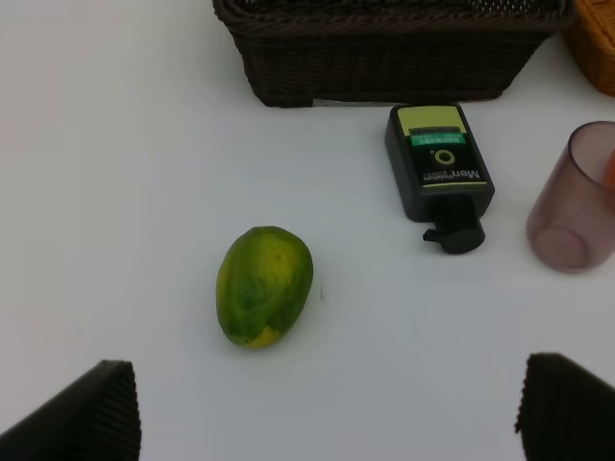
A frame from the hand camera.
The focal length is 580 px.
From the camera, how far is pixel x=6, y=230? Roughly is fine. 43 centimetres.
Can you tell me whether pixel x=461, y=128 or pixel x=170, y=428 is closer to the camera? Pixel x=170, y=428.
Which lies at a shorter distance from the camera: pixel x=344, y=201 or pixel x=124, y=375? Pixel x=124, y=375.
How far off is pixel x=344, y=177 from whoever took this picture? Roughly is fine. 49 centimetres.
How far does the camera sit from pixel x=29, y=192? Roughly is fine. 45 centimetres.
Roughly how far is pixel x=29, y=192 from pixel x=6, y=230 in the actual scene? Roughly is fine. 4 centimetres.
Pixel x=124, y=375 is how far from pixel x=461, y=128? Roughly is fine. 41 centimetres.
